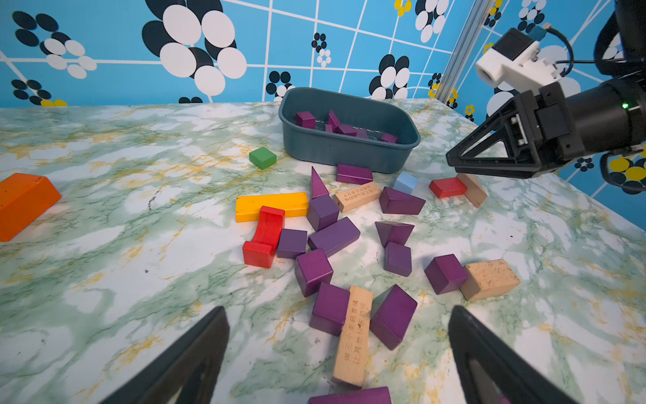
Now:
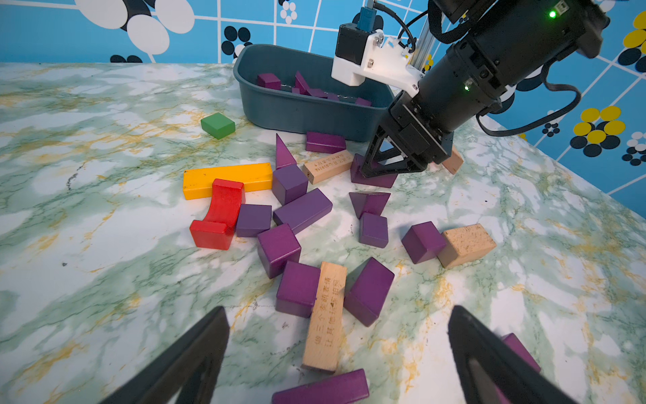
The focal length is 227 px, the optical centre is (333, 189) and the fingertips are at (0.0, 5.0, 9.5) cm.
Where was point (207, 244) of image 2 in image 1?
[253, 262]
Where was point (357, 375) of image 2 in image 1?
[382, 392]
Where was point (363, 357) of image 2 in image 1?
[387, 378]
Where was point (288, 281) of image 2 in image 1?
[322, 300]
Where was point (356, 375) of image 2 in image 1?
[380, 391]
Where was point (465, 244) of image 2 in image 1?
[488, 279]
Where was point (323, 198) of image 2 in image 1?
[352, 226]
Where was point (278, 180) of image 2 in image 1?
[313, 209]
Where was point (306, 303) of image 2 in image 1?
[337, 321]
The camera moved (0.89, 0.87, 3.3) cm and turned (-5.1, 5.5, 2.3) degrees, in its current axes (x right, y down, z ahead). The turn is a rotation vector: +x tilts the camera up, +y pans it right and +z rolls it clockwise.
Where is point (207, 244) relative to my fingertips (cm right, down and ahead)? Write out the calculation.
Same point in image 1: (253, 262)
Lens distortion: small
With the camera's turn undone = (253, 262) rotated by (5.1, -5.5, -2.3) degrees = (233, 246)
Parallax in x = 233 - 207 = 26 px
Pixels from centre = 233 - 333 = -100 px
Depth = (focal length × move right - pixels from centre × move ahead) / parallax = (227 × 0.89 - (-100) × 3.3) / 26 = (202.03 - (-330)) / 26 = 532.03 / 26 = 20.5 cm
Right of the camera ≈ -11.5 cm
Down from the camera ≈ 4.7 cm
From the fingertips = (right, down, depth) - fingertips = (-11.5, 4.7, 20.5) - (0.0, 5.0, 9.5) = (-11.5, -0.3, 11.0) cm
Between the fingers? no
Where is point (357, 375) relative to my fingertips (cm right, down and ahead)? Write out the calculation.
Same point in image 1: (382, 392)
Lens distortion: small, but non-square pixels can throw off triangulation
Estimated depth ≈ 14.8 cm
Right of the camera ≈ 1.5 cm
Down from the camera ≈ 11.4 cm
From the fingertips = (right, down, depth) - fingertips = (1.5, 11.4, 14.8) - (0.0, 5.0, 9.5) = (1.5, 6.4, 5.3) cm
Between the fingers? no
